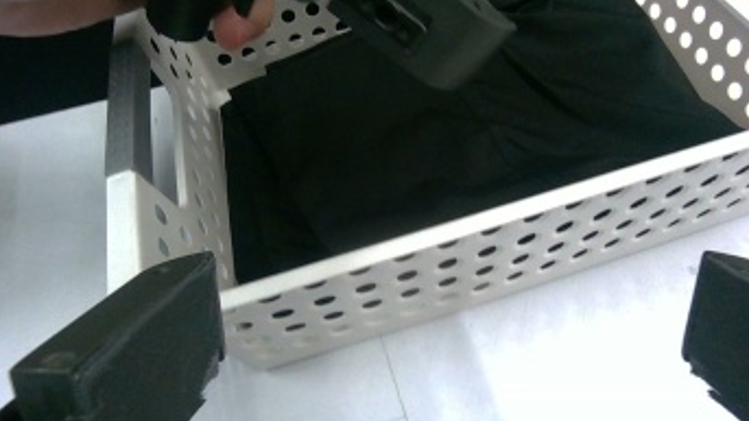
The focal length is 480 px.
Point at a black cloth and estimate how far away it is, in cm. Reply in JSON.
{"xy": [367, 155], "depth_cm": 25.0}
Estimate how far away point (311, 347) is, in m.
0.196
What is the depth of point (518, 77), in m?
0.261
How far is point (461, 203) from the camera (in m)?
0.212
